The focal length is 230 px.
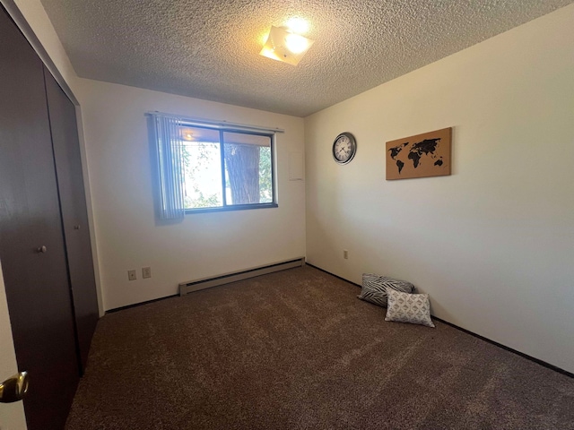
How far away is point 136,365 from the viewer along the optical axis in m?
1.70

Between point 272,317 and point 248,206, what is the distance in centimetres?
156

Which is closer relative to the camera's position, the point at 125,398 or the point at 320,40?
the point at 125,398

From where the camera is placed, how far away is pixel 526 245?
1678 mm

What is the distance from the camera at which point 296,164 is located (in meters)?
3.62

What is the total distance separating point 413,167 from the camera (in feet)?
7.49

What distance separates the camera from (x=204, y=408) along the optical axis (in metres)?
1.36

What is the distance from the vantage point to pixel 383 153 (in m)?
2.56

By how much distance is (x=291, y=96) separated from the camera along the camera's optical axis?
2.78m

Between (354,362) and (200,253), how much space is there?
2108 mm

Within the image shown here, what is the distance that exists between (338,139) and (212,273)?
94.9 inches

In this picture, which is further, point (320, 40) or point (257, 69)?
point (257, 69)

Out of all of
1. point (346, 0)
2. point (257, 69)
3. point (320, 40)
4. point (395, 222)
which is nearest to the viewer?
point (346, 0)

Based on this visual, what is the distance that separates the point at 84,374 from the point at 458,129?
11.1ft

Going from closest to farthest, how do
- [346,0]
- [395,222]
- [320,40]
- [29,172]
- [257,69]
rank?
[29,172] → [346,0] → [320,40] → [257,69] → [395,222]

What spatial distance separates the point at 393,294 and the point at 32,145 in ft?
9.09

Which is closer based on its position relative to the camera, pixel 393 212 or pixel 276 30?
pixel 276 30

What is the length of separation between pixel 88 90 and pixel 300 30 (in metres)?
2.11

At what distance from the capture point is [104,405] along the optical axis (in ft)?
4.55

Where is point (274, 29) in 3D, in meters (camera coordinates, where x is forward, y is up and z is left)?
(1.56, 1.24, 0.08)

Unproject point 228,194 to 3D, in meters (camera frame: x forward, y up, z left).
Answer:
(3.18, 0.27, 0.80)

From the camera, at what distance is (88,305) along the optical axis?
6.42 ft

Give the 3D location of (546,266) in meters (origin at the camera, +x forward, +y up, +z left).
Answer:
(1.60, -0.35, -1.77)
